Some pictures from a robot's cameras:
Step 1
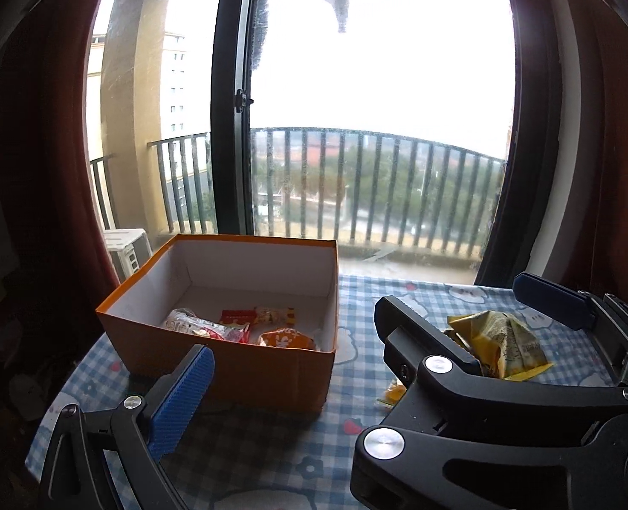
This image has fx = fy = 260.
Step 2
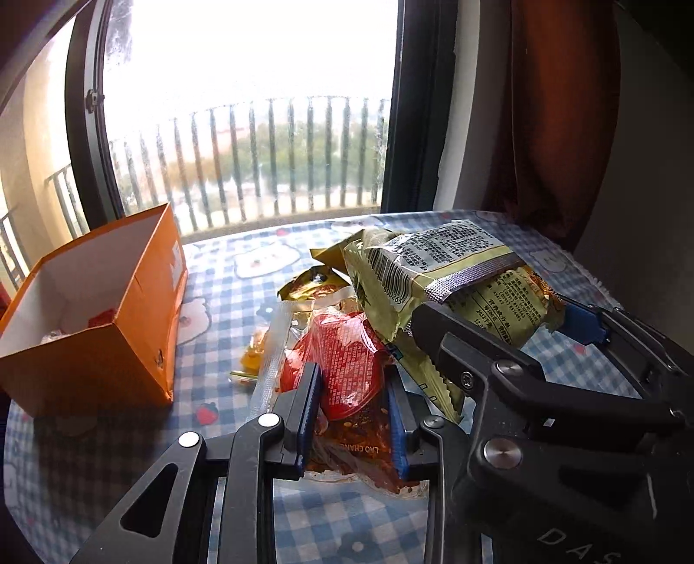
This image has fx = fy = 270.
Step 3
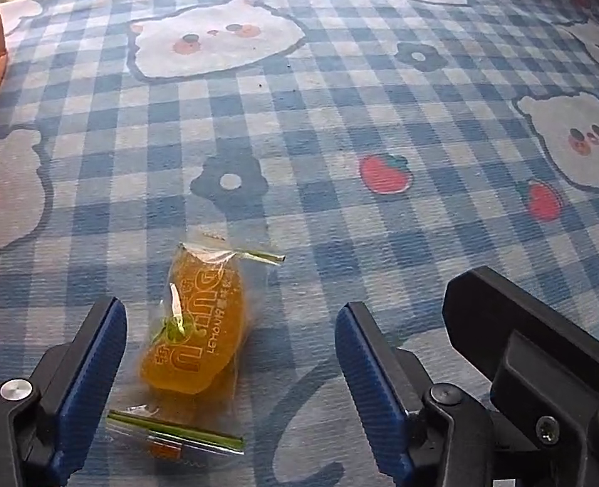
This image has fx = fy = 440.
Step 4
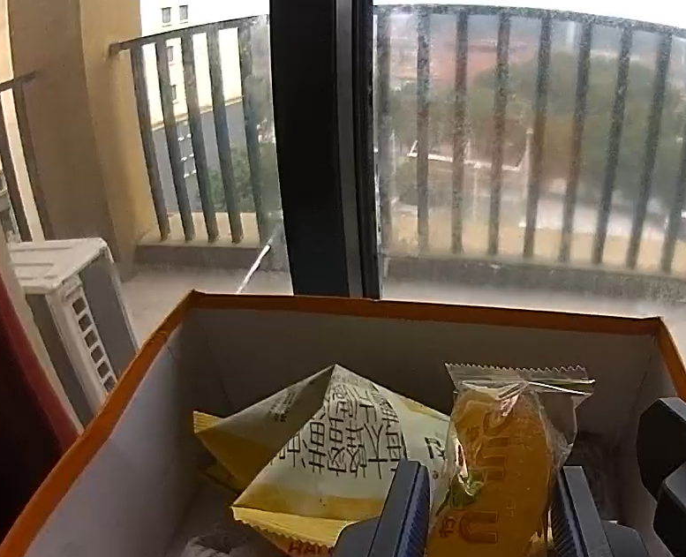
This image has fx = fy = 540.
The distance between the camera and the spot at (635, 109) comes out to 480 mm.
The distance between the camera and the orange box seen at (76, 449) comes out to 225 mm.
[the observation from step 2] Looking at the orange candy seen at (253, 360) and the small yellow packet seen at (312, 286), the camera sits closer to the orange candy.
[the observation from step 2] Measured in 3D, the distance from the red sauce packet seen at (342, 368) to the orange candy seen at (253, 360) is 159 mm.
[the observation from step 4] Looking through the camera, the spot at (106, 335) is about 1462 mm away.
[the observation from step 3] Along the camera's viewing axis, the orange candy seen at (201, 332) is 118 mm out.
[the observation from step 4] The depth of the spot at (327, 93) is 493 mm.
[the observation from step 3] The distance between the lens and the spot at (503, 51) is 251 mm.
